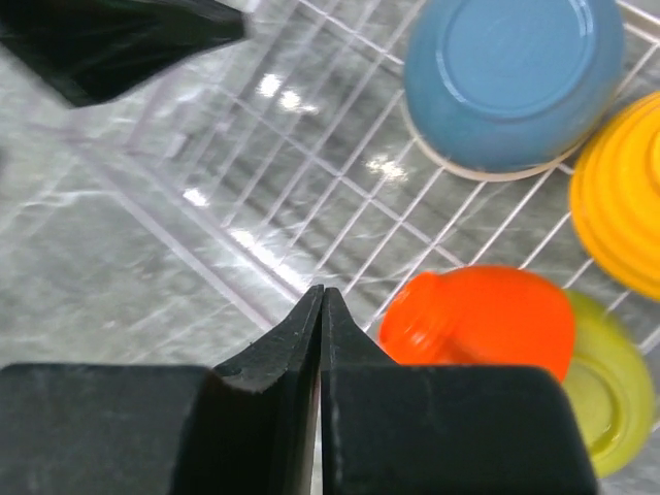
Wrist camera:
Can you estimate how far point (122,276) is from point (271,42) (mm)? About 262 mm
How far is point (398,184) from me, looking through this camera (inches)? About 12.5 in
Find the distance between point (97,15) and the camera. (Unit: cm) About 15.3 cm
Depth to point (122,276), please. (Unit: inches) About 15.6 in
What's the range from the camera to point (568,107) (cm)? About 19.6 cm
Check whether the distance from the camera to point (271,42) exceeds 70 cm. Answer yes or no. No
